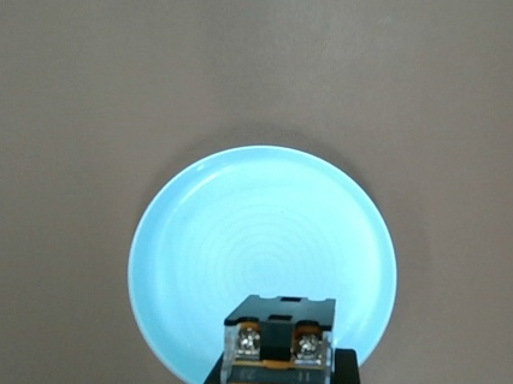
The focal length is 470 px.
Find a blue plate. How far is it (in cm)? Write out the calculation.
Location: (267, 222)
Endpoints: (129, 280), (391, 241)
Size in the image = √((391 - 129)² + (280 - 241)²) = 265 px
Physical size ≈ 18.5 cm
Depth = focal length × physical size / size in the image = 470 × 18.5 / 265 = 32.8 cm
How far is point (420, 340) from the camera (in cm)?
35.6
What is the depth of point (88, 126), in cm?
32.6
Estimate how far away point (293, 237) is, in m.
0.335
